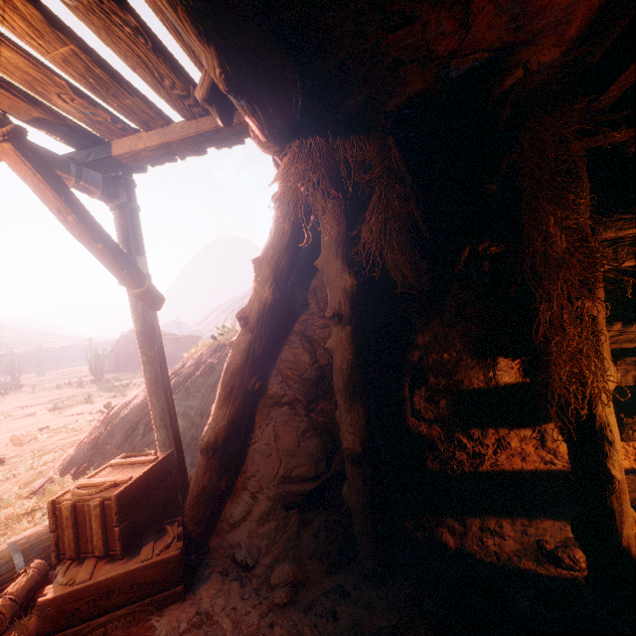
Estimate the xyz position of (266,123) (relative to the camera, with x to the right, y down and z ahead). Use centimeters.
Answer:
(-37, -139, 228)

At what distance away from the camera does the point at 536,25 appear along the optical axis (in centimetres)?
210

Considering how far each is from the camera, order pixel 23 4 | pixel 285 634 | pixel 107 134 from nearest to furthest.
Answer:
pixel 23 4, pixel 285 634, pixel 107 134

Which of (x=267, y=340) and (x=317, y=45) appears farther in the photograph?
(x=267, y=340)

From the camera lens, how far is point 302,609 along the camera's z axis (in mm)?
2762

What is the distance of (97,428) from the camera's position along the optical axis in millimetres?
6996

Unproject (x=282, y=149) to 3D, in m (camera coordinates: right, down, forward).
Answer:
(-0.29, -1.37, 2.58)

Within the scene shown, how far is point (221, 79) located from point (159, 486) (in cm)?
388

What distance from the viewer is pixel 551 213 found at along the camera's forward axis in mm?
2416

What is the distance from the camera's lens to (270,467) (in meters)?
3.54

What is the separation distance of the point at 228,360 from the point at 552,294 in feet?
10.1

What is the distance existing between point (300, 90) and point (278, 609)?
4.15 metres

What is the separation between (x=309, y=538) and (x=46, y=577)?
8.93 ft

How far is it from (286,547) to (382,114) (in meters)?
4.10

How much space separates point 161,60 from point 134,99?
21.2 inches

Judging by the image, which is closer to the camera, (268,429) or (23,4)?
(23,4)

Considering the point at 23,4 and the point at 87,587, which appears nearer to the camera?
the point at 23,4

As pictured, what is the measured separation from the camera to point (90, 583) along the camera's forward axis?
2691 mm

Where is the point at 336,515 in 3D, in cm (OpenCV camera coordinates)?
(19, 209, 337)

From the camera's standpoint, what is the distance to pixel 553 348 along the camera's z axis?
246 centimetres

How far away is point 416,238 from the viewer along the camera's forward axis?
268 cm

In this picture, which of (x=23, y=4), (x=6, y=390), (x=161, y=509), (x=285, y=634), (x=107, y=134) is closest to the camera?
(x=23, y=4)

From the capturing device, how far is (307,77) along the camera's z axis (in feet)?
7.43
